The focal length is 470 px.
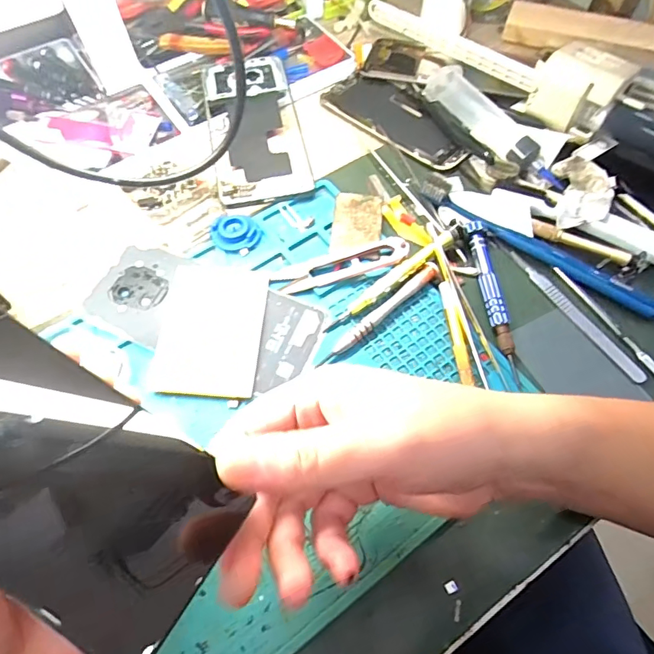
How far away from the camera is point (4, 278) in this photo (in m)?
0.348

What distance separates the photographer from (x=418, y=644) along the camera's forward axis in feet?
0.779

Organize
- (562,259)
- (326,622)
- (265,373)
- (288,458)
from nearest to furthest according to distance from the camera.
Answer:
(288,458) < (326,622) < (265,373) < (562,259)

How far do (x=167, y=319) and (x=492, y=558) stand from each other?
246mm

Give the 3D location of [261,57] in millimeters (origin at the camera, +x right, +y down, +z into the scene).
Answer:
(-60, -245, 430)

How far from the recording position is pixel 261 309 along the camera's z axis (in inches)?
12.74

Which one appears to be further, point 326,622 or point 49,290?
point 49,290

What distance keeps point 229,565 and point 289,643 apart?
93 mm

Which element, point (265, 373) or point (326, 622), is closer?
point (326, 622)

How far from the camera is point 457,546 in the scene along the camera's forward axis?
0.840ft

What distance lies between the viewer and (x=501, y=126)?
380 millimetres

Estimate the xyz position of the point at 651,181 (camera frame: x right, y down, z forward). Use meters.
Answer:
(0.255, -0.114, 0.371)

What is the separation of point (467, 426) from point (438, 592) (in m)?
0.123

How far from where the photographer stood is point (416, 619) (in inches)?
9.55

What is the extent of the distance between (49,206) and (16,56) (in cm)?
18.6

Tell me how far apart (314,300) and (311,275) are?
0.73 inches

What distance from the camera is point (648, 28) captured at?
1.428 ft

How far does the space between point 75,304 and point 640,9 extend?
1.848ft

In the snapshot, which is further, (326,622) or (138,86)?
(138,86)

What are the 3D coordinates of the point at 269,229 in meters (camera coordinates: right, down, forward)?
(-0.044, -0.074, 0.359)

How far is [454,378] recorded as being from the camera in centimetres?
30.0

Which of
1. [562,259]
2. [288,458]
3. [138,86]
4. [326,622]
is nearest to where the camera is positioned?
[288,458]

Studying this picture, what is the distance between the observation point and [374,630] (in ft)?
0.793
